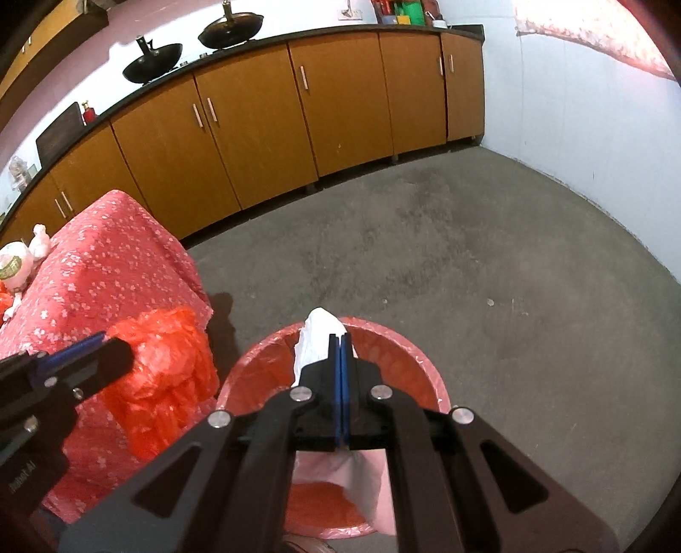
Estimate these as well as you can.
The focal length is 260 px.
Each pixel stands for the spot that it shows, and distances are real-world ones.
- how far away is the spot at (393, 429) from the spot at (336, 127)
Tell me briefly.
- Best guess: 118.6 cm.
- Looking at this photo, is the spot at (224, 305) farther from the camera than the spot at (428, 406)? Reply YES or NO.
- YES
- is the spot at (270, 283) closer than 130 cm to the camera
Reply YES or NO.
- YES
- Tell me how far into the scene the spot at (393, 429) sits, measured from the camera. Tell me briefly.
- It's 6.3 cm away.
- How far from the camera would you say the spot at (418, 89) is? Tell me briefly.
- The depth is 100.8 cm.
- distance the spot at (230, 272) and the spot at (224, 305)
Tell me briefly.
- Straight line: 15.4 cm.
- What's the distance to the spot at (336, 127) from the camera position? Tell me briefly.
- Around 101.8 cm.
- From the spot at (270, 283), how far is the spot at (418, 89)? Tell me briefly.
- Approximately 115.2 cm.
